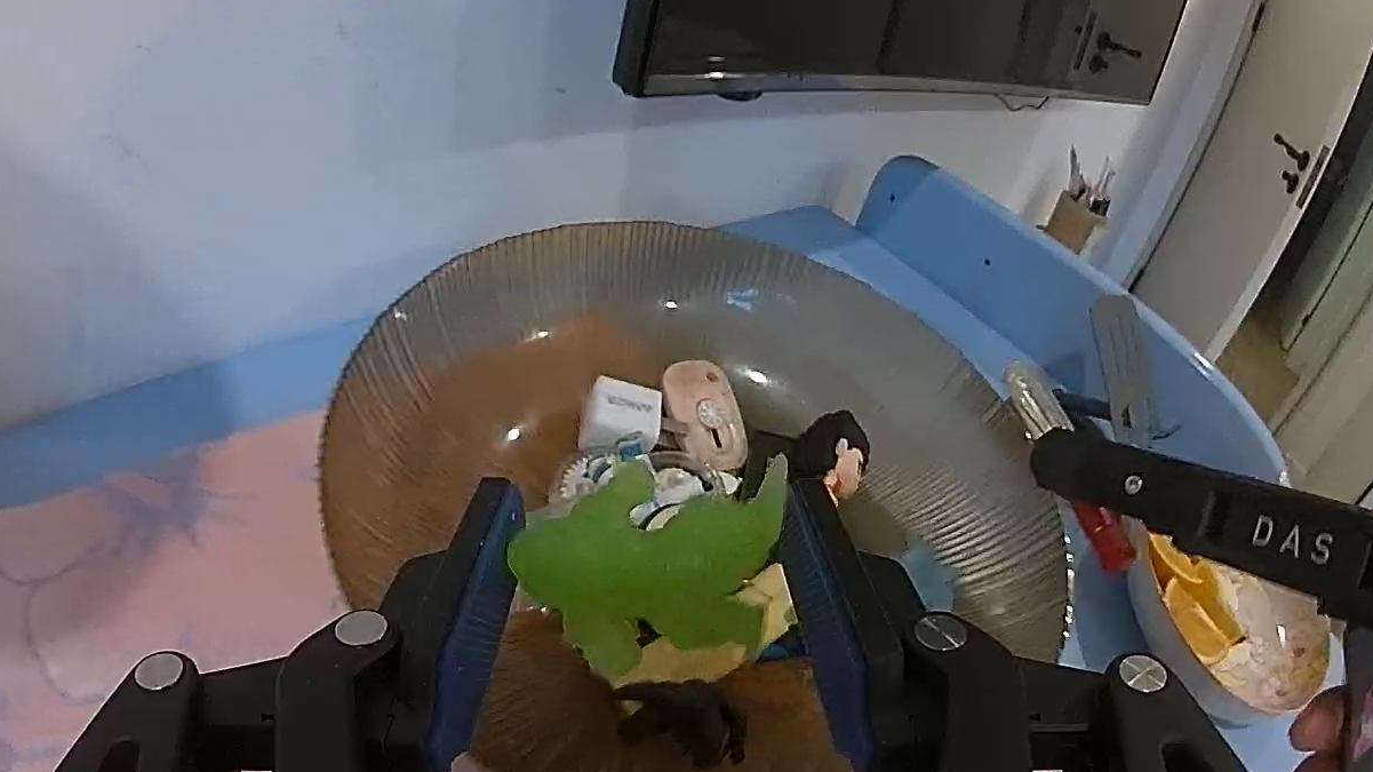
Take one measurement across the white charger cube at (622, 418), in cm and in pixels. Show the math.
Physical span ≈ 3.2 cm
Edges: (584, 411), (660, 425)
Span in pixels = √((660 - 584)² + (425 - 411)²) = 77 px
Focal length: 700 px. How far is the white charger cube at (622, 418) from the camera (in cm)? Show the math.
Depth = focal length × physical span / span in pixels = 700 × 3.2 / 77 = 29.1 cm
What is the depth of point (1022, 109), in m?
0.777
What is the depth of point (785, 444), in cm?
31.1
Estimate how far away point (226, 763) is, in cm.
6.1
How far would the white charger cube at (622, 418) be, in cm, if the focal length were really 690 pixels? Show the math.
Depth = focal length × physical span / span in pixels = 690 × 3.2 / 77 = 28.7 cm
